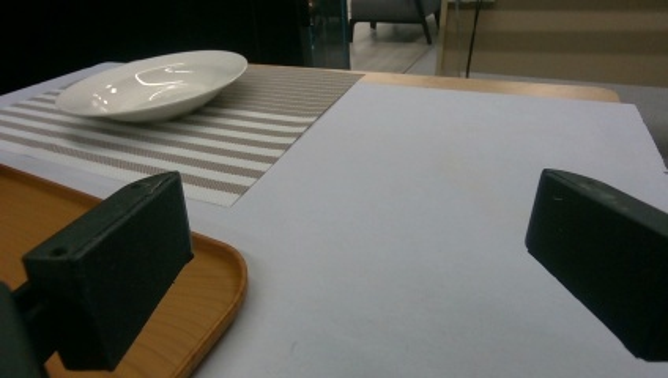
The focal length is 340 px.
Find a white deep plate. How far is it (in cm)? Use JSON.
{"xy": [156, 88], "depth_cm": 45.4}
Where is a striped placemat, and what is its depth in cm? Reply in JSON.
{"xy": [221, 145], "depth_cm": 32.6}
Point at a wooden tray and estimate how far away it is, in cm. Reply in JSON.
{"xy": [43, 205], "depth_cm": 26.1}
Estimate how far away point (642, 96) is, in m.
1.959
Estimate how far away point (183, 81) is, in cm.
46.3
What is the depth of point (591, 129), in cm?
29.4
